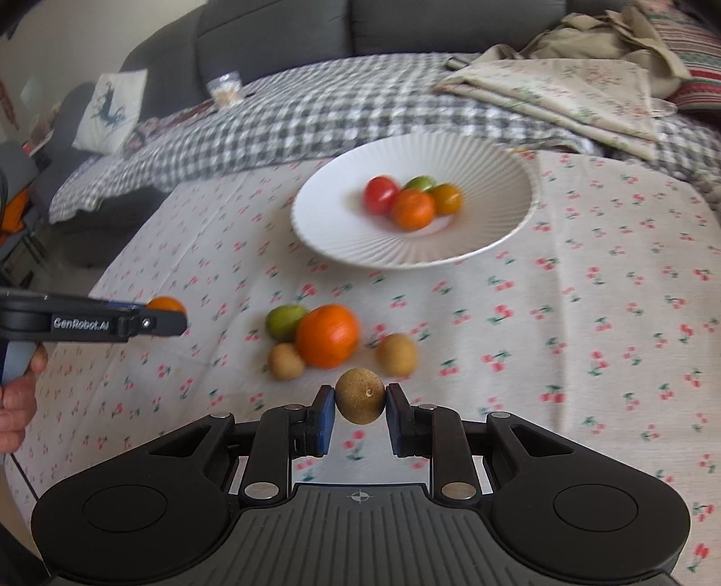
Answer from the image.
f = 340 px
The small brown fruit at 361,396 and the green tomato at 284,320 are 12.3cm apart.
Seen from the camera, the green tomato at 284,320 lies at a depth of 23.8cm.
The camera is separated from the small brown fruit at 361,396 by 13.2cm.
